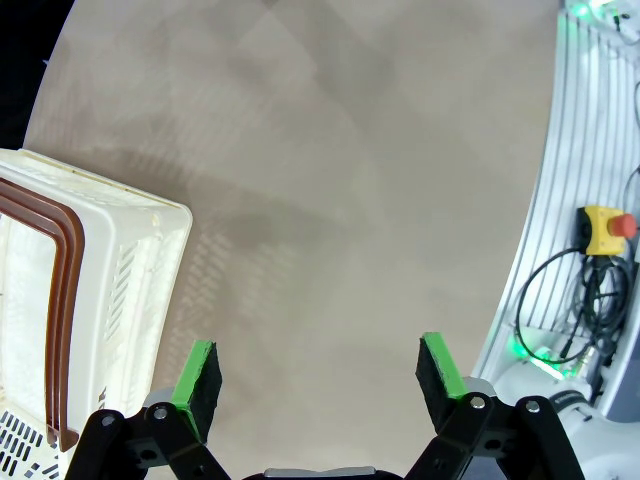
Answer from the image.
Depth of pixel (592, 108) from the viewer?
Around 485 millimetres
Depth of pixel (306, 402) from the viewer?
Around 378 millimetres
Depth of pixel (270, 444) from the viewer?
Around 383 millimetres
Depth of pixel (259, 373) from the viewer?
Around 370 millimetres
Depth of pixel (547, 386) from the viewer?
Around 436 millimetres
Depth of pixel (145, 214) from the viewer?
Around 242 millimetres
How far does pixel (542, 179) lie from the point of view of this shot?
Around 498 millimetres
